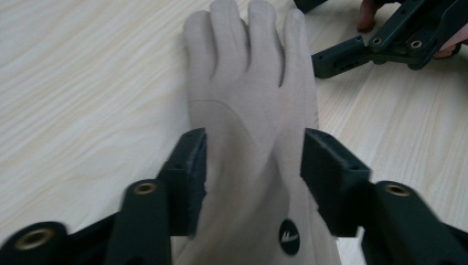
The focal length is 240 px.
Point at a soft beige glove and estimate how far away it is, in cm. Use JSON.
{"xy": [252, 101], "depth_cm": 16.5}
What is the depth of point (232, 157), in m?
0.147
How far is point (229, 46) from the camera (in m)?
0.186
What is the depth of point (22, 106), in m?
0.155
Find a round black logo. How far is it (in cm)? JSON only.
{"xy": [288, 236], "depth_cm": 12.3}
